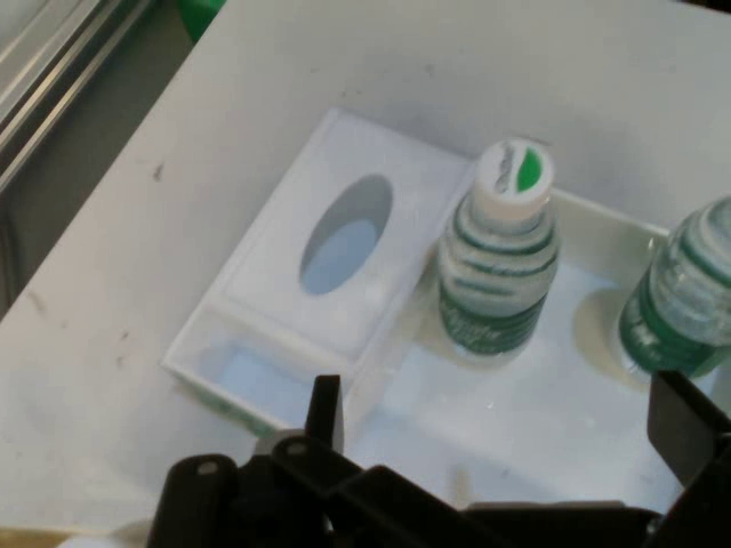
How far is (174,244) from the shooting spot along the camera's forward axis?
0.511 metres

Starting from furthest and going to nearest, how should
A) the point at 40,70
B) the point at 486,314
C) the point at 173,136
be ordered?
1. the point at 40,70
2. the point at 173,136
3. the point at 486,314

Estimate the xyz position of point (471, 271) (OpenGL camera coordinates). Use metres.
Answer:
(0.051, 0.001, -0.339)

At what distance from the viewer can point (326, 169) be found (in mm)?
436

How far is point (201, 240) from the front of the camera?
51.1 centimetres

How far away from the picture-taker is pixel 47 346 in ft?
1.592

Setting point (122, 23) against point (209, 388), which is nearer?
point (209, 388)

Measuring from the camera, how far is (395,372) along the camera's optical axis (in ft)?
1.472

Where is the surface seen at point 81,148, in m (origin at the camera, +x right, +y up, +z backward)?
(-0.307, 0.134, -0.753)

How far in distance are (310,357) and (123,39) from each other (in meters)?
0.490

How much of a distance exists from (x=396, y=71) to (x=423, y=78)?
2.3 centimetres

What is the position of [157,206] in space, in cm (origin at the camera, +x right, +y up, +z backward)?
(-15.9, 5.1, -52.8)

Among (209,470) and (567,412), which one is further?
(567,412)

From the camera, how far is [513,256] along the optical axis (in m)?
0.323

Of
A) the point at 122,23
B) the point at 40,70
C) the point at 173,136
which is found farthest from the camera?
the point at 122,23

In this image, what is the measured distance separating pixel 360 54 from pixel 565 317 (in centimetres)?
27.8

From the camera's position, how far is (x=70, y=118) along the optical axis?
708 millimetres

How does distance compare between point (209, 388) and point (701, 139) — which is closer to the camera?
point (209, 388)

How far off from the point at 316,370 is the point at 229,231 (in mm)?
175

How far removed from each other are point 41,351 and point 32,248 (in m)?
0.334

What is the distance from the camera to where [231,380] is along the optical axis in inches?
17.98

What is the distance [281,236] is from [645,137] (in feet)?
0.933

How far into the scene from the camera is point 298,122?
549 millimetres
